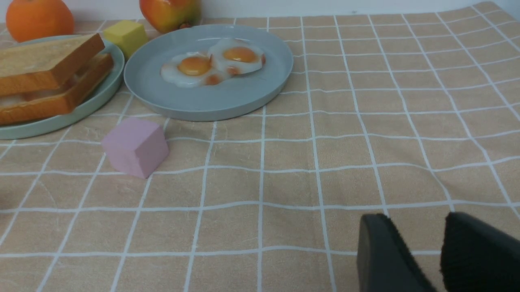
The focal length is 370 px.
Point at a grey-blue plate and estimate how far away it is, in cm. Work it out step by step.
Location: (224, 100)
Endpoints: (124, 77), (292, 68)
Apparent size = sqrt((292 - 124)**2 + (77 - 68)**2) = 168 px
Real size ~ 18.4 cm
Distance = focal length * real size / apparent size = 370 * 18.4 / 168 = 40.5 cm
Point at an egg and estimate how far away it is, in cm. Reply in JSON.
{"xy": [237, 57], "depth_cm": 43.2}
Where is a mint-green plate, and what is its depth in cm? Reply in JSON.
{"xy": [31, 129], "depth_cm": 34.6}
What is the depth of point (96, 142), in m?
0.350
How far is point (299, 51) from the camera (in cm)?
46.8
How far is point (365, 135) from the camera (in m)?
0.345
